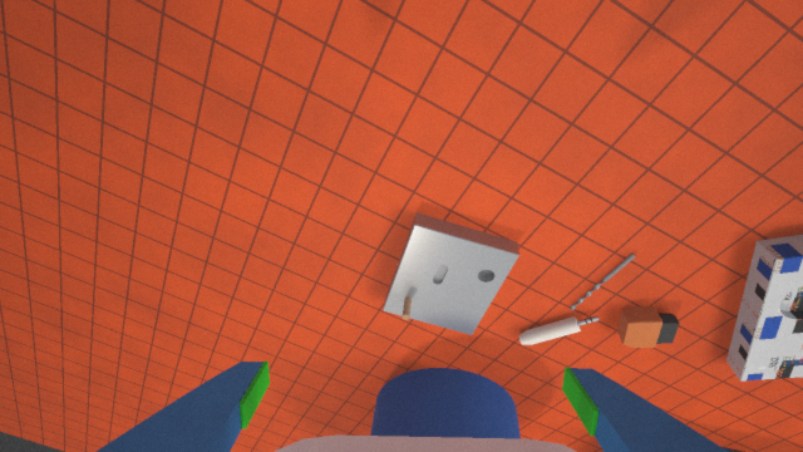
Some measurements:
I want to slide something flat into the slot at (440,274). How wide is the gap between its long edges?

about 6 mm

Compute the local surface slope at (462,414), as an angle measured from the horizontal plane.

about 90°

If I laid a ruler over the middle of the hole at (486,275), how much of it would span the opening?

about 10 mm

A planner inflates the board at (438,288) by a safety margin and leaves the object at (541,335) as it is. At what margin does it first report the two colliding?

about 36 mm

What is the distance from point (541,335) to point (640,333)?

about 62 mm

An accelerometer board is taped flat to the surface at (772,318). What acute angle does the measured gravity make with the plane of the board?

about 90°

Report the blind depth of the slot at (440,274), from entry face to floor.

about 3 mm

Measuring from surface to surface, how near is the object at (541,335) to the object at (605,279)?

about 6 mm

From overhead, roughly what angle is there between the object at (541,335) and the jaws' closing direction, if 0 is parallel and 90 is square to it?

about 32°

